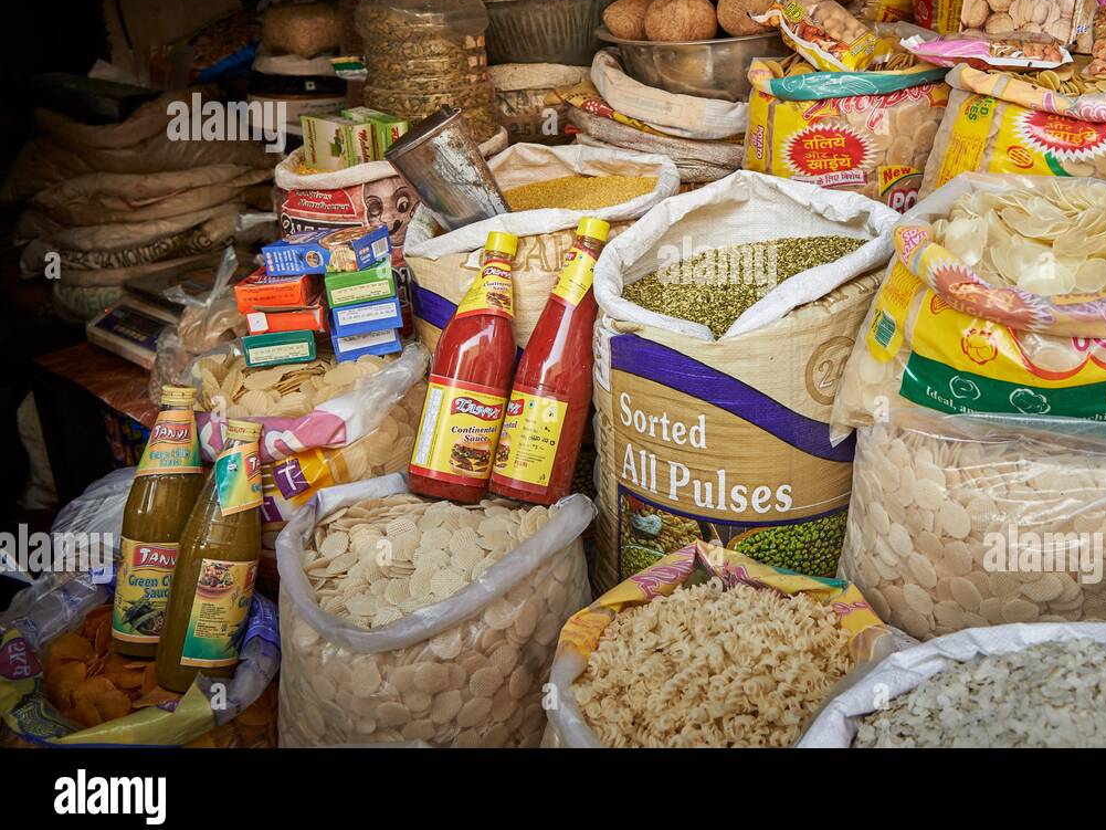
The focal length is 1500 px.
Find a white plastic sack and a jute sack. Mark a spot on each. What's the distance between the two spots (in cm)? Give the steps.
White plastic sack: at (1027, 636), depth ≈ 138.8 cm
Jute sack: at (730, 387), depth ≈ 162.0 cm
Difference in the image plane ≈ 34.9 cm
Depth difference = 162.0 − 138.8 = 23.2 cm
Distance = √(difference in the image plane² + depth difference²) = √(34.9² + 23.2²) = 41.9 cm
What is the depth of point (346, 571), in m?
1.579
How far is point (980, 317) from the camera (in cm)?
147.2
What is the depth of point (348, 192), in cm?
202.0
